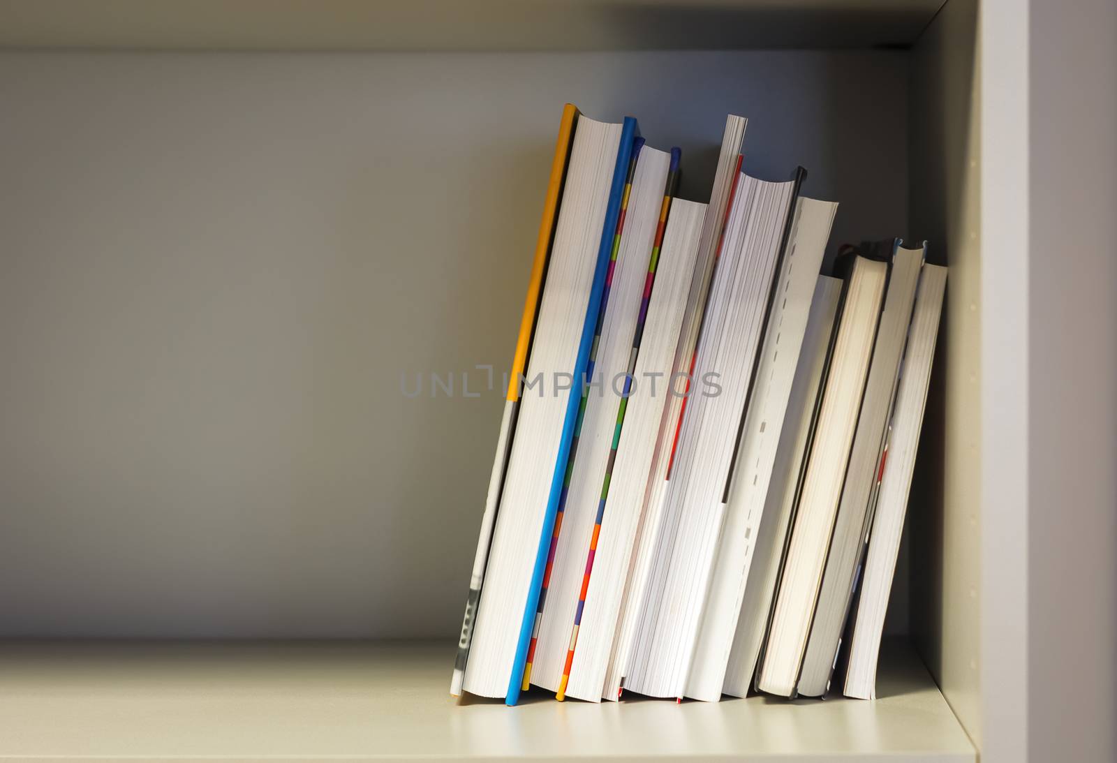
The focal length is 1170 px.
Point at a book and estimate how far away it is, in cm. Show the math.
Location: (547, 405)
Opposite edges: (489, 696), (606, 124)
Size in pixels = sqrt((606 - 489)^2 + (696 - 124)^2) = 584 px
Real size ≈ 27.0 cm
Depth = focal length * real size / size in pixels = 1170 * 27.0 / 584 = 54.1 cm
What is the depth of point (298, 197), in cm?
65.2
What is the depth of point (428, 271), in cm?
65.2
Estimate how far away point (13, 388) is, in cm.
65.4
